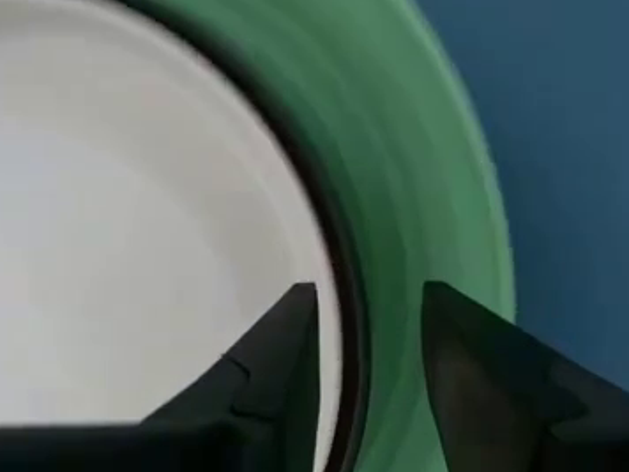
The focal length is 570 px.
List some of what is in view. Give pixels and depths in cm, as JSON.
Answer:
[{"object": "large light green plate", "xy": [417, 103], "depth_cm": 12.9}]

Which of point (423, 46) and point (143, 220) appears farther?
point (143, 220)

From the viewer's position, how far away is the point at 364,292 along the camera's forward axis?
0.149 m

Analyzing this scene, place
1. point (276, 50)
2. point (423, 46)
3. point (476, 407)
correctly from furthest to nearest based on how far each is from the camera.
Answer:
point (276, 50) → point (423, 46) → point (476, 407)

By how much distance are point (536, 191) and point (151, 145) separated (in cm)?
10.4

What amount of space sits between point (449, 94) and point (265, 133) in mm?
45

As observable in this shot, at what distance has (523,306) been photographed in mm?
159

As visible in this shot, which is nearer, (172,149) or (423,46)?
(423,46)

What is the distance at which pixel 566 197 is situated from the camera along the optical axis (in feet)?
0.506

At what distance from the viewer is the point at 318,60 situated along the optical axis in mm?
140

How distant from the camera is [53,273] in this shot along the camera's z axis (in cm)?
16.4

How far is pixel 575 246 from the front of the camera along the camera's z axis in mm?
155

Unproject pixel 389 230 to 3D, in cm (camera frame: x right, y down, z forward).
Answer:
(1.9, -0.1, 14.5)

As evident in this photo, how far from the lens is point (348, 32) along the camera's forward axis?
132 mm

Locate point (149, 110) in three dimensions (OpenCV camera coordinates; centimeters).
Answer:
(-4.3, -3.2, 14.7)

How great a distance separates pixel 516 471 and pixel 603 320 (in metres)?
0.103

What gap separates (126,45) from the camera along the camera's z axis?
14.1 centimetres

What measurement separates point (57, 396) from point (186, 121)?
0.305 ft
